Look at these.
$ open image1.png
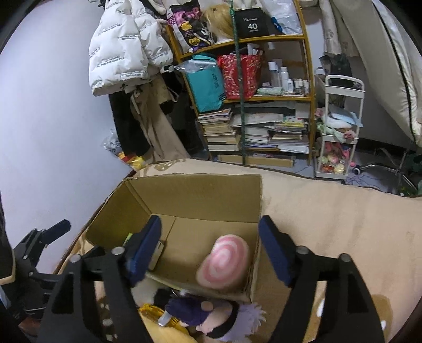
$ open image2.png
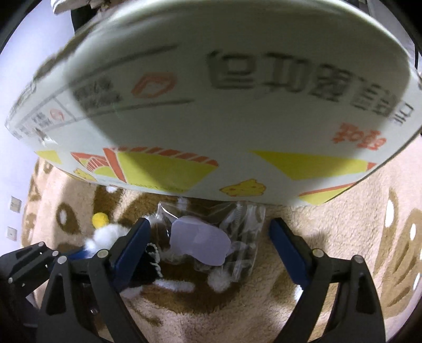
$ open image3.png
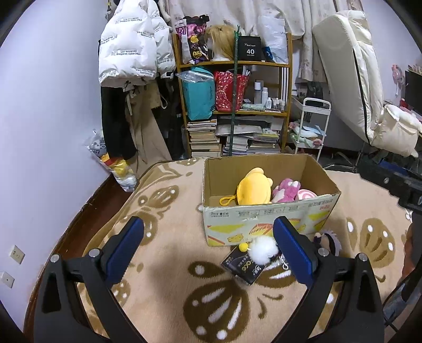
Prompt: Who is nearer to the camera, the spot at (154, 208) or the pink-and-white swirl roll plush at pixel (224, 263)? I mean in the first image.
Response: the pink-and-white swirl roll plush at pixel (224, 263)

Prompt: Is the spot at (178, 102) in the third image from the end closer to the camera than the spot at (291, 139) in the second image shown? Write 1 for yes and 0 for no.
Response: 0

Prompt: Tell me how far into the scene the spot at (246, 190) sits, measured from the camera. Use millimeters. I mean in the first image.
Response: 219 millimetres

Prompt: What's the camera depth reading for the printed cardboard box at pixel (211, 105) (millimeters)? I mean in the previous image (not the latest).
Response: 33 millimetres

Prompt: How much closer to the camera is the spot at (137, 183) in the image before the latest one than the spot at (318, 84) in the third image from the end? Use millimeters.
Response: 504 millimetres

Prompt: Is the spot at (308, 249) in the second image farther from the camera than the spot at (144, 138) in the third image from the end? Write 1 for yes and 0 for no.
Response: 0

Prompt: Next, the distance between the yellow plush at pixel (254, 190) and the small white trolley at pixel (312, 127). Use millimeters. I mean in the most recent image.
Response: 910 millimetres

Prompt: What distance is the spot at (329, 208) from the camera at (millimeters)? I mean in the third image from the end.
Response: 241 millimetres

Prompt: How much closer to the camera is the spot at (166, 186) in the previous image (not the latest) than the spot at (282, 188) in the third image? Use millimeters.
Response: 243 millimetres

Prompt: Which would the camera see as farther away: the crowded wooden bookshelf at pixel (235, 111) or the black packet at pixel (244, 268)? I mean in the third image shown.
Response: the crowded wooden bookshelf

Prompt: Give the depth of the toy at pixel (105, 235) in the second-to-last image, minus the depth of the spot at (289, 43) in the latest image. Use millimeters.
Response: -546 millimetres

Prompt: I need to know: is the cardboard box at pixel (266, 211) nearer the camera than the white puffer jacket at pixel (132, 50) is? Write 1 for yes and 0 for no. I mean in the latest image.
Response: 1

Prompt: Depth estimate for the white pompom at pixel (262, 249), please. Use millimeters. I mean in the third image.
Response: 232 millimetres

